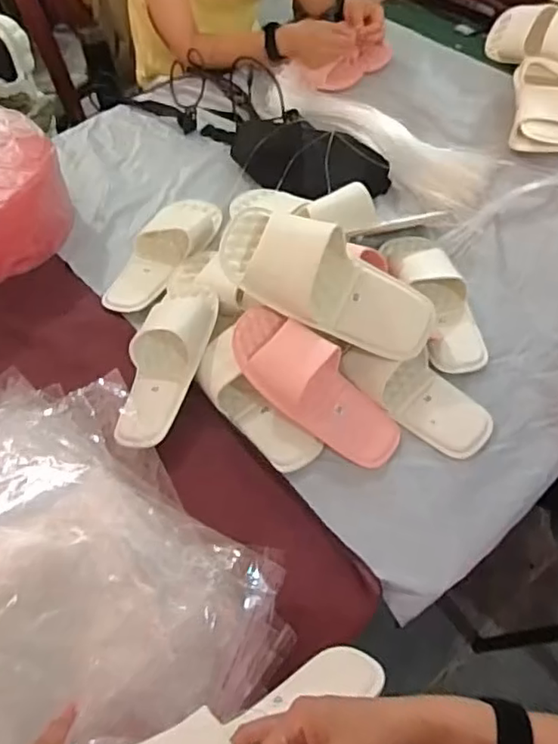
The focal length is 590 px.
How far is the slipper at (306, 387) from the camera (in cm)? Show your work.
Edge pixels: (234, 325), (398, 444)
Real size across the line of sight ≈ 23.6 cm
Size in pixels = √((398 − 234)² + (444 − 325)²) = 203 px
Distance = focal length × real size ÷ size in pixels = 590 × 23.6 ÷ 203 = 68.6 cm
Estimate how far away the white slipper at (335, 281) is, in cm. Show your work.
Edge pixels: (225, 228), (434, 328)
Real size across the line of sight ≈ 27.8 cm
Size in pixels = √((434 − 225)² + (328 − 228)²) = 232 px
Distance = focal length × real size ÷ size in pixels = 590 × 27.8 ÷ 232 = 70.7 cm
